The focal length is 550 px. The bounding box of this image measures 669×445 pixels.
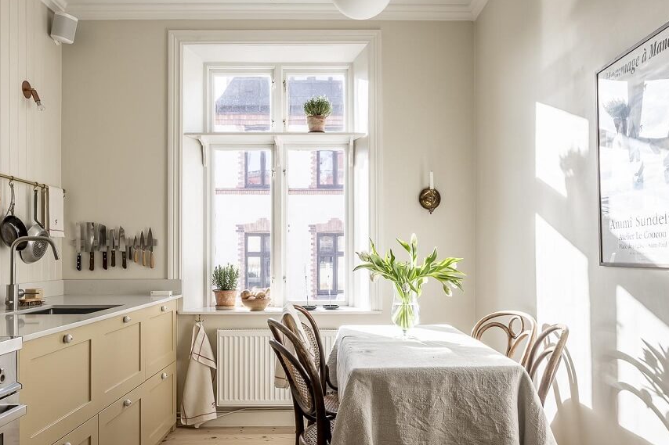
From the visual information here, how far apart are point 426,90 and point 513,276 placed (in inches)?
56.7

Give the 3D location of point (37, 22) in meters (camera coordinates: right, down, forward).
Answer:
(-1.80, -1.21, 3.38)

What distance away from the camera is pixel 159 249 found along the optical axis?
3594mm

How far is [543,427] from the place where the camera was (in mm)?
1742

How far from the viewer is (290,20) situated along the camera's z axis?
148 inches

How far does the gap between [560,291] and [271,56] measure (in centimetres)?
258

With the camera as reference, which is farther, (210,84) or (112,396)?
(210,84)

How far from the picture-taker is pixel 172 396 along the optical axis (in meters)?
3.44

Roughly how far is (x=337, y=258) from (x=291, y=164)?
2.46ft

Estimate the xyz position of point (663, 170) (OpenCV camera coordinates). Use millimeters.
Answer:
(1002, -158, 1699)

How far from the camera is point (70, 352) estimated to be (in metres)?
2.04

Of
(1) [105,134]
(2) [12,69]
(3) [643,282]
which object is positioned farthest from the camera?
(1) [105,134]

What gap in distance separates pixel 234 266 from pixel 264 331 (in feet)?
1.85

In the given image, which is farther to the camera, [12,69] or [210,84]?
[210,84]

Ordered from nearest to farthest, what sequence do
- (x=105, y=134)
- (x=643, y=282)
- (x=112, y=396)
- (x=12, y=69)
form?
1. (x=643, y=282)
2. (x=112, y=396)
3. (x=12, y=69)
4. (x=105, y=134)

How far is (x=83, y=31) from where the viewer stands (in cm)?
369

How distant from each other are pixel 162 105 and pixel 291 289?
4.99ft

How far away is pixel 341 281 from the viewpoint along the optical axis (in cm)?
391

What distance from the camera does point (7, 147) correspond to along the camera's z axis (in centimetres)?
299

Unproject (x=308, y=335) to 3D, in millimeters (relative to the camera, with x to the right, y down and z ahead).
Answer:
(-152, 653, 3122)

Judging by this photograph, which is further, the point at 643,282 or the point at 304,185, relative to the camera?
the point at 304,185

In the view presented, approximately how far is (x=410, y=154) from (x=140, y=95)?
72.3 inches

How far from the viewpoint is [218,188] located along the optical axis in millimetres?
3974
